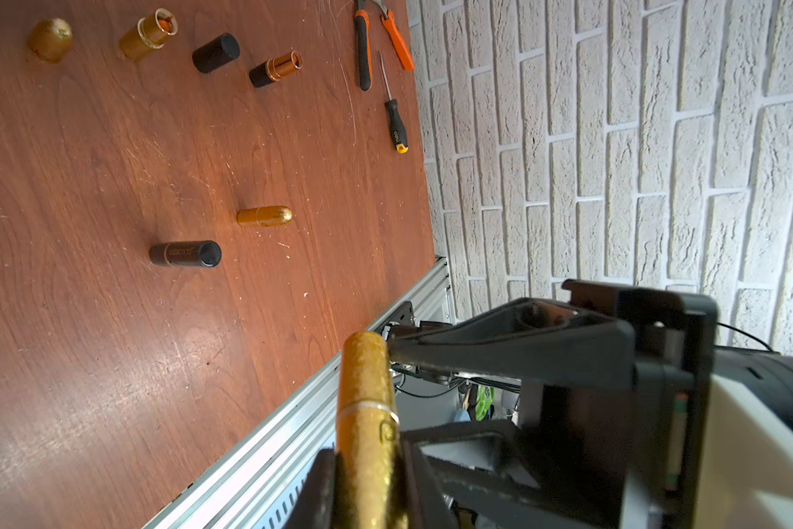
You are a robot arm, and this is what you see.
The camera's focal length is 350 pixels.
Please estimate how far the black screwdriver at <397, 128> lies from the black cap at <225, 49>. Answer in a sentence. The black cap at <225, 49> lies at a distance from the black screwdriver at <397, 128> of about 36.2 cm.
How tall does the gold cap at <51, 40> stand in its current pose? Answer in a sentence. As it sits, the gold cap at <51, 40> is 3.6 cm tall.
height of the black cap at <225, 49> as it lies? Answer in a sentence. The black cap at <225, 49> stands 4.4 cm high.
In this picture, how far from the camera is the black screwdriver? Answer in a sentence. In this image, the depth of the black screwdriver is roughly 62.4 cm.
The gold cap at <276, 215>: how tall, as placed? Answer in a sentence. As it sits, the gold cap at <276, 215> is 6.6 cm tall.
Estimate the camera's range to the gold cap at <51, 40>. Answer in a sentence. The gold cap at <51, 40> is at a depth of 22.9 cm.
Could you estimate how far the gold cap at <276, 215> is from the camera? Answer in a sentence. The estimated depth of the gold cap at <276, 215> from the camera is 34.6 cm.
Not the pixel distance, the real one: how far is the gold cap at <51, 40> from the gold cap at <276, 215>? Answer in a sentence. Measured in 3D, the distance from the gold cap at <51, 40> to the gold cap at <276, 215> is 19.1 cm.
